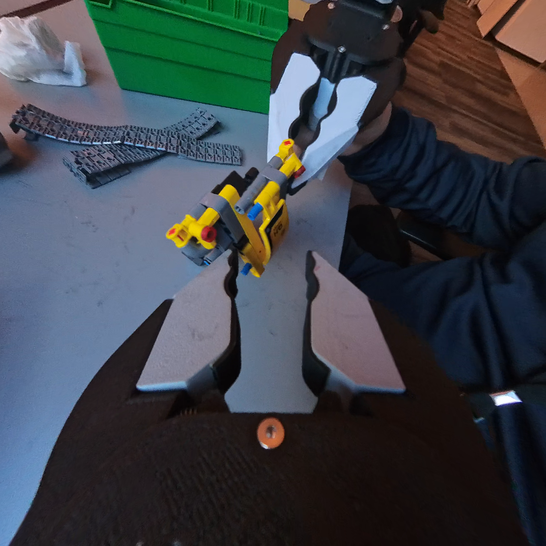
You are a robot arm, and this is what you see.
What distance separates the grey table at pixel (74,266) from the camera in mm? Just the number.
220
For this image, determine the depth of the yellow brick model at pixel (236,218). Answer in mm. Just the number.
131
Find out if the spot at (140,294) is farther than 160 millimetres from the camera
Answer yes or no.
Yes.
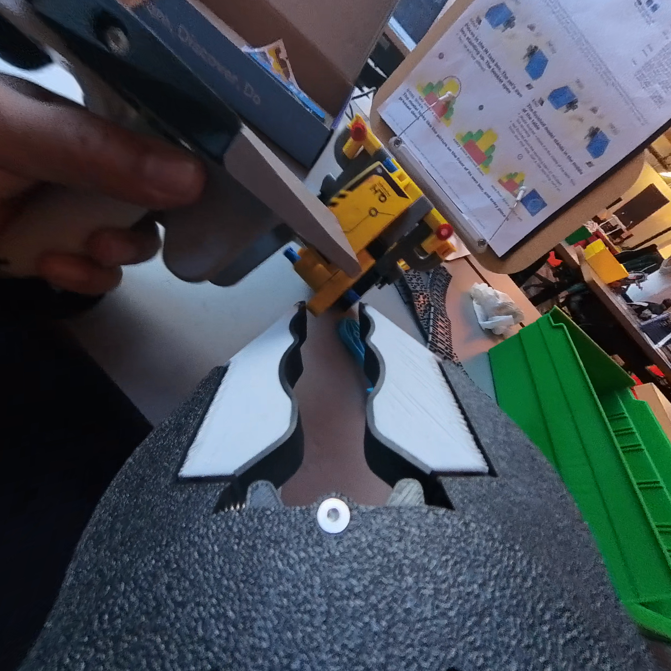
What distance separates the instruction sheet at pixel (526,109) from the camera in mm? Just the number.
382
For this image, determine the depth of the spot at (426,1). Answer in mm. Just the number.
1959
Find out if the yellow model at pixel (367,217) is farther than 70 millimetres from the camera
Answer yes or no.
Yes.
